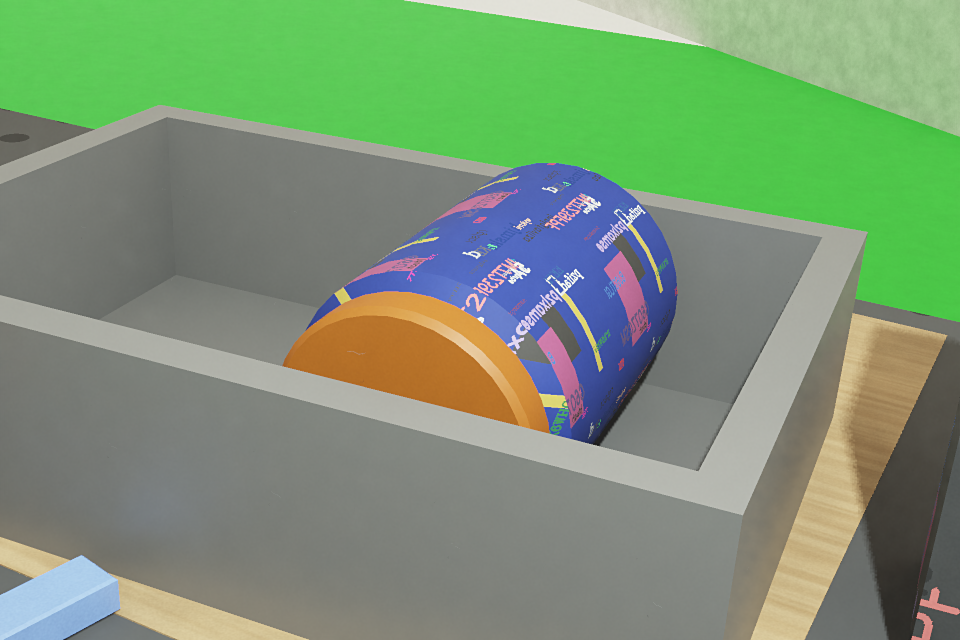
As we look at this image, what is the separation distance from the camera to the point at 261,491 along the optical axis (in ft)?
1.12

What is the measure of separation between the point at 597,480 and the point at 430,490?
45 millimetres

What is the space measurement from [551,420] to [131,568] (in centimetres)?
13.0

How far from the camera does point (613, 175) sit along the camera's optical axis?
3.51 metres

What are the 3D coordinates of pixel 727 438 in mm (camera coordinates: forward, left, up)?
(317, -61, -29)

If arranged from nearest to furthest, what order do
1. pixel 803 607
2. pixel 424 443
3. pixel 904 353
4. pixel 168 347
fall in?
pixel 424 443
pixel 168 347
pixel 803 607
pixel 904 353

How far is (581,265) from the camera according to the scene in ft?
1.29

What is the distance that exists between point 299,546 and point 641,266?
15.2 centimetres

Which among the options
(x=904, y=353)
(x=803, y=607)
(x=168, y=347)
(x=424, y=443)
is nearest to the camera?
(x=424, y=443)

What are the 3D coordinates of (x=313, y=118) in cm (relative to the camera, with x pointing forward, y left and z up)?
(385.9, 50.0, 60.5)

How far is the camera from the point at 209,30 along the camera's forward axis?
4836 mm

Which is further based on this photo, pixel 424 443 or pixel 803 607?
pixel 803 607

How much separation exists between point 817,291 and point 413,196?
0.565 feet

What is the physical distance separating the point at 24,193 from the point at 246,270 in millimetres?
110

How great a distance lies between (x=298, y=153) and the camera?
0.52 meters

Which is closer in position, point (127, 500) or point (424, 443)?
point (424, 443)

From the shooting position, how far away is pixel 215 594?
36.3 centimetres

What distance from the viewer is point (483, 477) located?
310 millimetres

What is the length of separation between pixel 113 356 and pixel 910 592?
24.4 centimetres

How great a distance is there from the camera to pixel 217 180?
54.1 centimetres

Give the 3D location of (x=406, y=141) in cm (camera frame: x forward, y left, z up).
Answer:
(369.6, 21.1, 51.3)

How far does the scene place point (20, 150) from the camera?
72.6 centimetres
